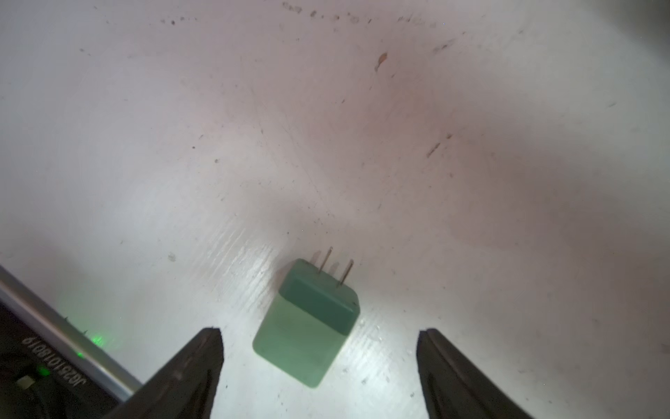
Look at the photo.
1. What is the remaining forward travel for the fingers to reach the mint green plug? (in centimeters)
1.7 cm.
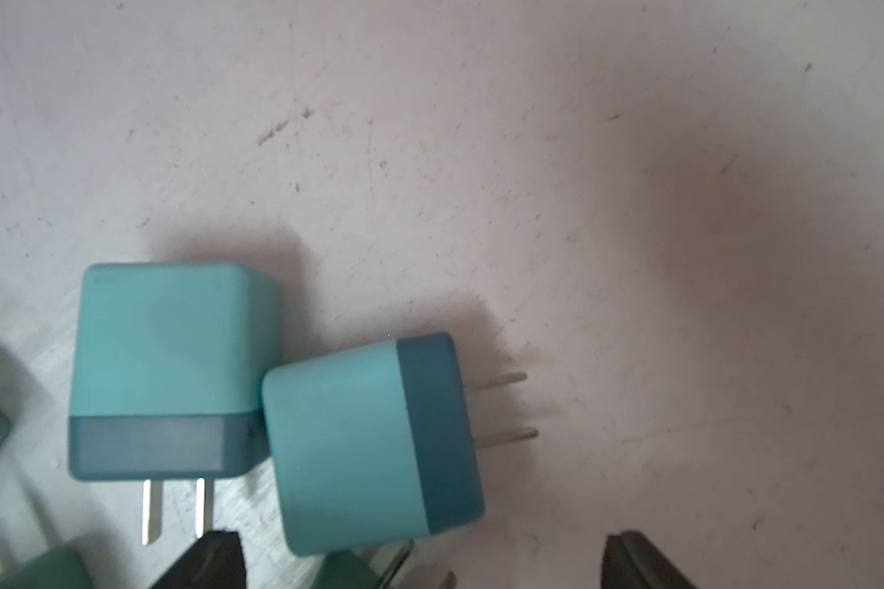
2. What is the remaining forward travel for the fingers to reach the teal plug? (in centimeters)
1.5 cm.
